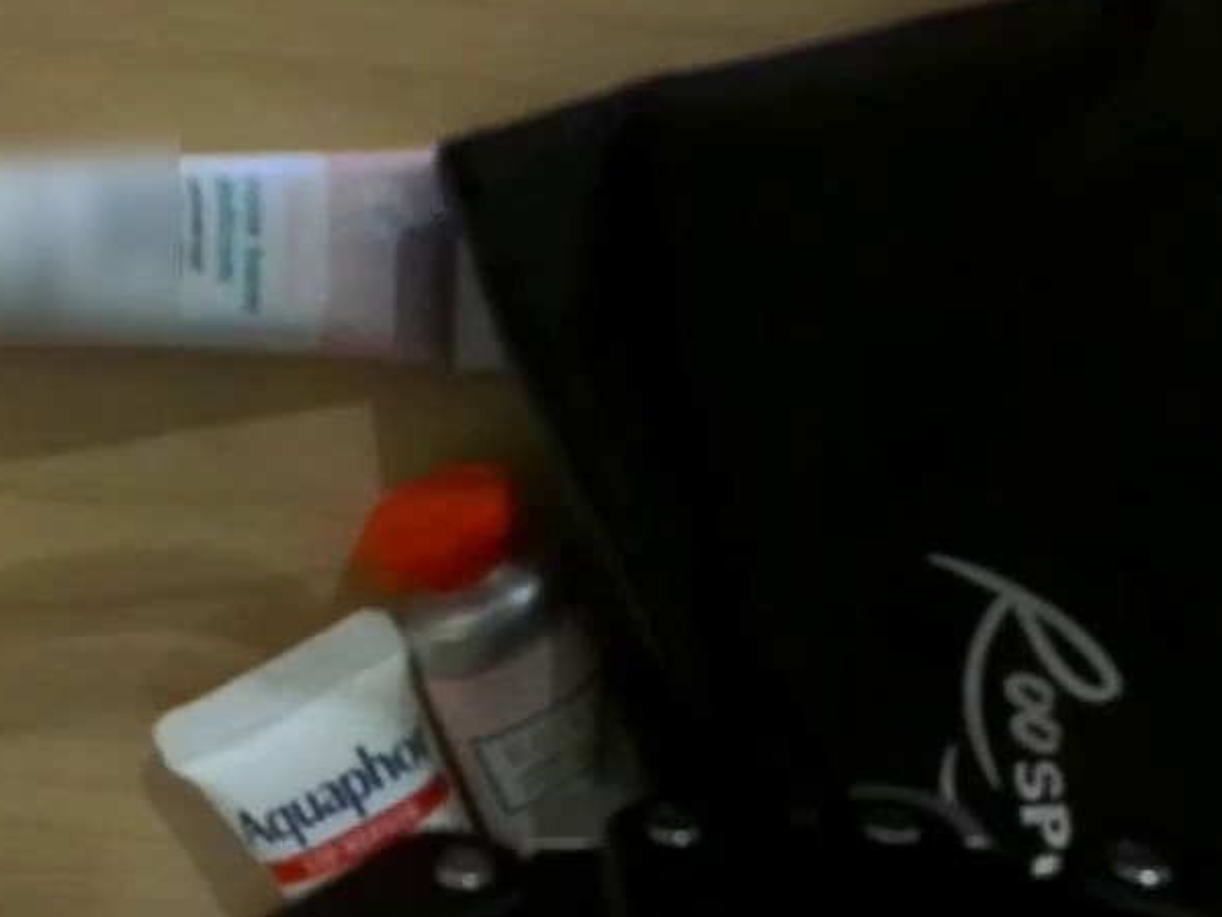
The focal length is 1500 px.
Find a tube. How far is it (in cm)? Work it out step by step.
Position in the image: (279, 254)
Edges: (164, 152), (164, 344)
Span in the image = 344 - 152 = 192 px
Physical span ~ 1.8 cm
Depth = focal length * physical span / span in the image = 1500 * 1.8 / 192 = 14.1 cm
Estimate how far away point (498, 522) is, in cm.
16.5
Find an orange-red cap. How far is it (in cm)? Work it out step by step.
Position in the image: (434, 541)
Edges: (363, 529), (512, 529)
Span in the image = 512 - 363 = 149 px
Physical span ~ 1.7 cm
Depth = focal length * physical span / span in the image = 1500 * 1.7 / 149 = 17.1 cm
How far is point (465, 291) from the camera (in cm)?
16.1
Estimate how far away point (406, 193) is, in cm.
15.3
